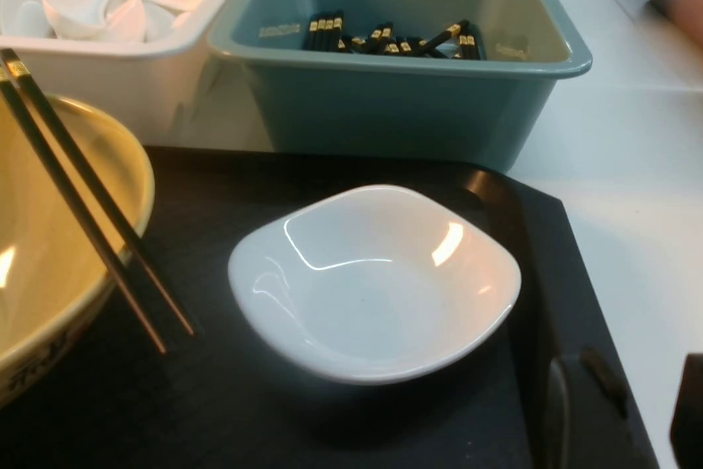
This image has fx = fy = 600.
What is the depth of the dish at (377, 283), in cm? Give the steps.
Physical span ~ 12.4 cm
Opposite edges: (260, 336), (490, 236)
Apparent span = sqrt((490 - 260)**2 + (336 - 236)**2) = 251 px
Distance = focal length * physical span / apparent span = 600 * 12.4 / 251 = 29.6 cm
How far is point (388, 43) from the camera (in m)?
0.568
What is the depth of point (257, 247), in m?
0.304
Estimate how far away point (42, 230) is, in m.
0.290
